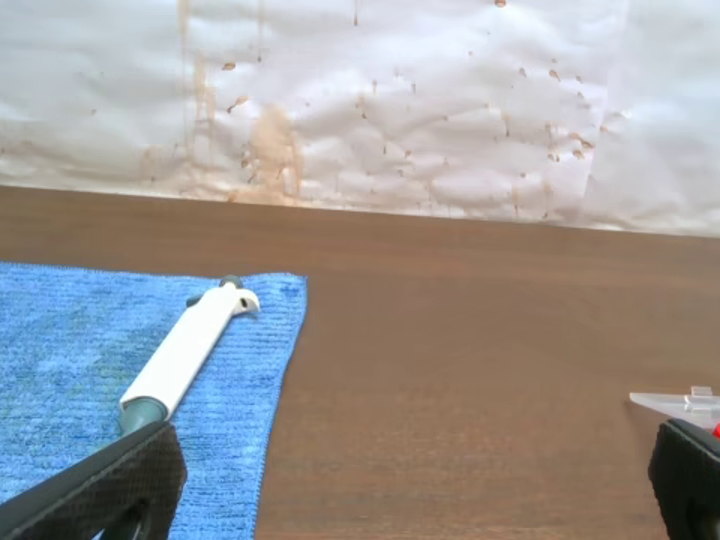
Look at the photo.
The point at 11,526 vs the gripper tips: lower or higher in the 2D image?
lower
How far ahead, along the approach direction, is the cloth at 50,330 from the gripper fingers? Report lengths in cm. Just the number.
21.6
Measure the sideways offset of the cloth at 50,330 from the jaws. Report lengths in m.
left: 0.281
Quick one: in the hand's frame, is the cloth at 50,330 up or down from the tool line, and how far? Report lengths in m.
down: 0.127
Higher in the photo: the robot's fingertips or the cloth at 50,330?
the cloth at 50,330
